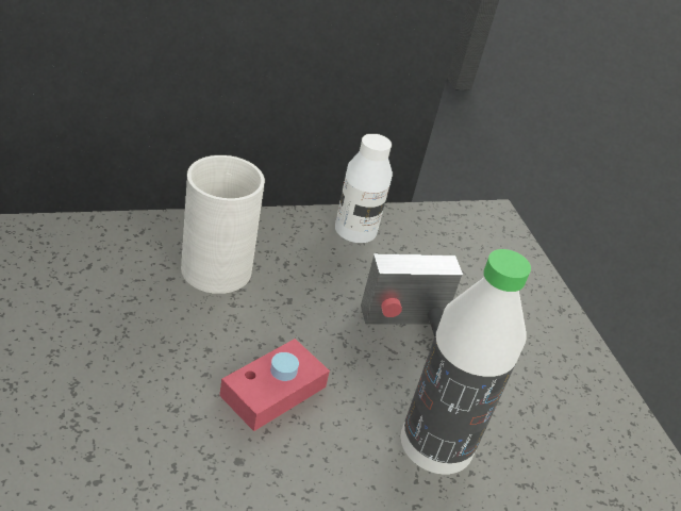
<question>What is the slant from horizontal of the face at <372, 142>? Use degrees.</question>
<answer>About 1 degree.</answer>
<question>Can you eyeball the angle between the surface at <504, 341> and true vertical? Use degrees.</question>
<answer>About 25 degrees.</answer>
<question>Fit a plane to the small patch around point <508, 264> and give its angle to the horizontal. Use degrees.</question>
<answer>About 0 degrees.</answer>
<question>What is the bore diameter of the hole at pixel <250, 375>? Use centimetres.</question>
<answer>About 0.9 centimeters.</answer>
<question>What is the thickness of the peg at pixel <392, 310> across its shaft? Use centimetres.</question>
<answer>About 1.8 centimeters.</answer>
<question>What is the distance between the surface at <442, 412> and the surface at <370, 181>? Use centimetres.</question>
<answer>About 28.5 centimeters.</answer>
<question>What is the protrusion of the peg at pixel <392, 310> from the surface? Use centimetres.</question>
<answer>About 0.7 centimeters.</answer>
